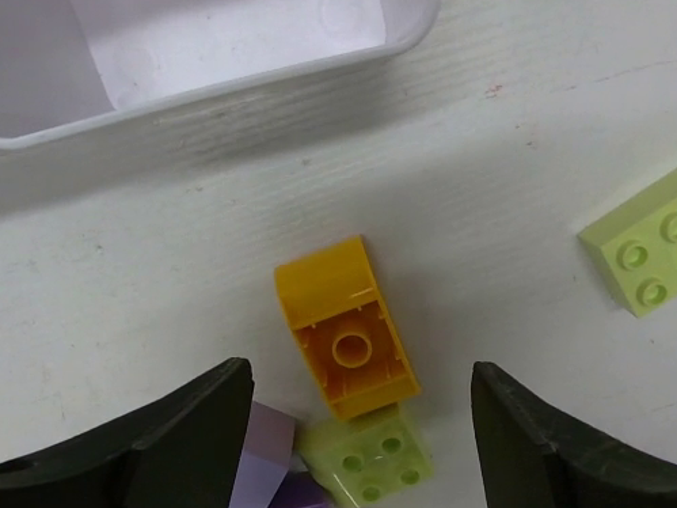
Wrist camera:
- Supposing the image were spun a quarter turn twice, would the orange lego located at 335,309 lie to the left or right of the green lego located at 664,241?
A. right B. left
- A.
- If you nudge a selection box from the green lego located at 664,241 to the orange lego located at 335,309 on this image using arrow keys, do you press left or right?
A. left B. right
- A.
